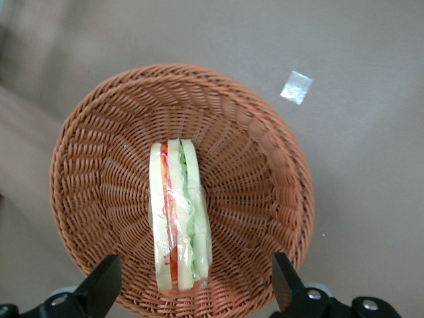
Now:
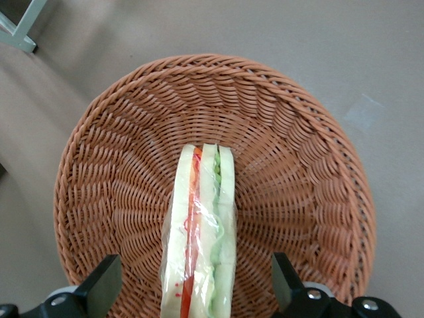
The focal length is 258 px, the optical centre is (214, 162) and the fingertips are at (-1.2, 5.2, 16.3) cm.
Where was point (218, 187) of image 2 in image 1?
[185, 175]
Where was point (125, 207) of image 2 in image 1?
[115, 205]
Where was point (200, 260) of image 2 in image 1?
[179, 235]
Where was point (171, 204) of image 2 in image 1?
[150, 196]
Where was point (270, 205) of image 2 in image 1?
[234, 179]
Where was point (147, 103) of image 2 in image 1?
[112, 114]
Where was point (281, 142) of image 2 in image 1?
[233, 125]
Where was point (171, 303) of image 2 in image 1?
[163, 269]
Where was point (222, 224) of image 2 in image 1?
[192, 204]
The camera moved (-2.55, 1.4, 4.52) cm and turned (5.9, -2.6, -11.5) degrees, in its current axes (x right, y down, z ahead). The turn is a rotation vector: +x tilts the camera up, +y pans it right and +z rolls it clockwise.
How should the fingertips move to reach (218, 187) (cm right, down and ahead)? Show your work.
Same point in image 1: (185, 175)
Lens distortion: small
Without the rotation = (185, 175) rotated by (-5.9, 2.6, 11.5) degrees = (192, 197)
Parallax in x = 192 - 218 = -26 px
Pixels from centre = 192 - 214 = -22 px
Depth = (focal length * move right - pixels from centre * move ahead) / parallax = (258 * (-2.55) - (-22) * 4.52) / (-26) = (-657.9 - (-99.44)) / (-26) = -558.46 / (-26) = 21.5 cm
Right of the camera = (x - centre x) * depth / focal length = (218 - 214) * 21.5 / 258 = 0.3 cm
Down from the camera = (y - centre y) * depth / focal length = (187 - 162) * 21.5 / 258 = 2.1 cm
From the fingertips = (right, down, depth) - fingertips = (0.3, 2.1, 21.5) - (-1.2, 5.2, 16.3) = (1.5, -3.1, 5.2) cm
If I closed now, would that point be between the fingertips? no
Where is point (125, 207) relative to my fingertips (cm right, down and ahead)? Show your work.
Same point in image 1: (115, 205)
Lens distortion: small
Without the rotation = (115, 205) rotated by (-5.9, 2.6, 11.5) degrees = (117, 212)
Parallax in x = 117 - 125 = -8 px, too small to triangulate
Estimated depth ≈ 29.0 cm
Right of the camera = (x - centre x) * depth / focal length = (125 - 214) * 29.0 / 258 = -10.0 cm
Down from the camera = (y - centre y) * depth / focal length = (207 - 162) * 29.0 / 258 = 5.1 cm
From the fingertips = (right, down, depth) - fingertips = (-10.0, 5.1, 29.0) - (-1.2, 5.2, 16.3) = (-8.8, -0.1, 12.7) cm
If I closed now, would that point be between the fingertips? no
